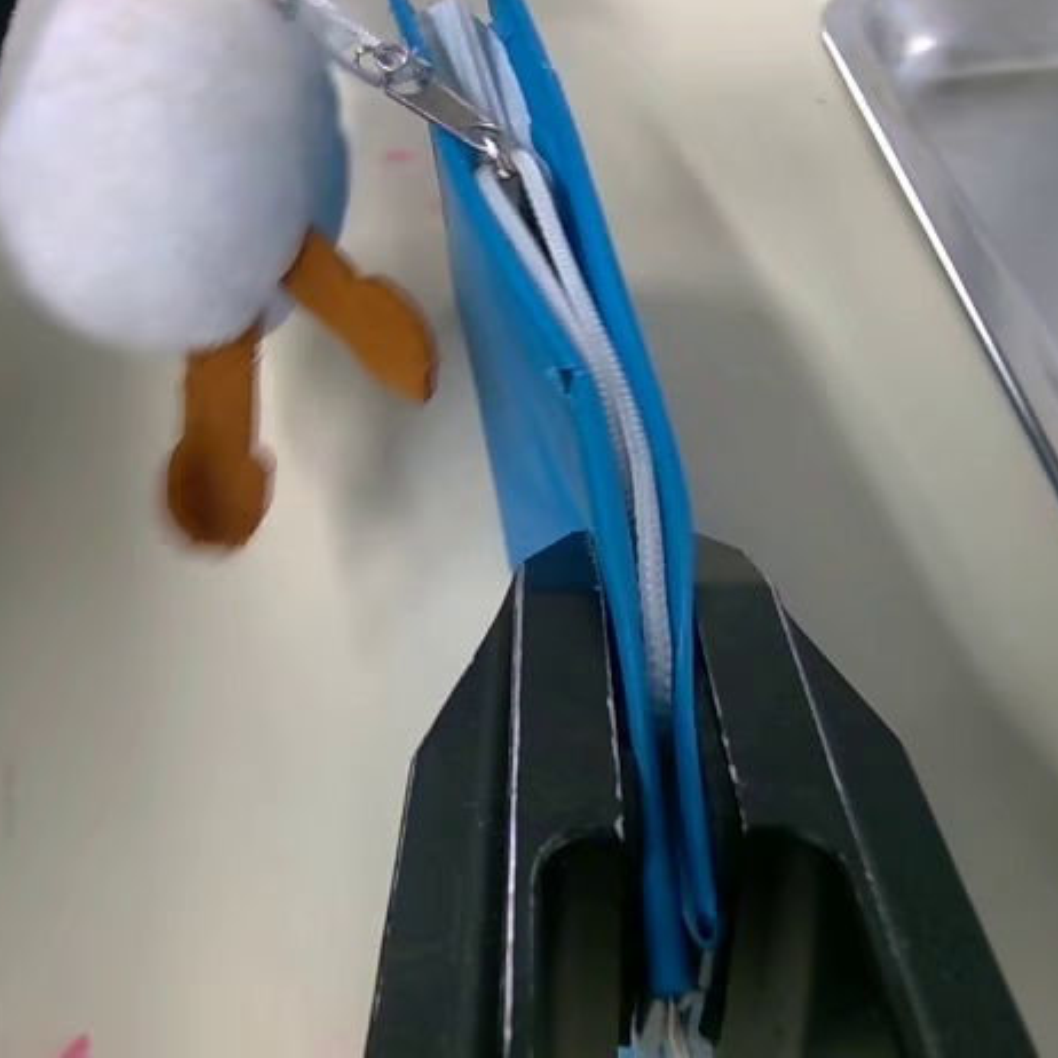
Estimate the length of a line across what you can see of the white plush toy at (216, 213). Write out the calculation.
Physical size ≈ 4.9 cm
Endpoints: (56, 313), (342, 136)
Size in pixels = √((342 - 56)² + (313 - 136)²) = 336 px
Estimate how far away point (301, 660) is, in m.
0.17
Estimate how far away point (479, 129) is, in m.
0.12
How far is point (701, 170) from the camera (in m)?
0.24
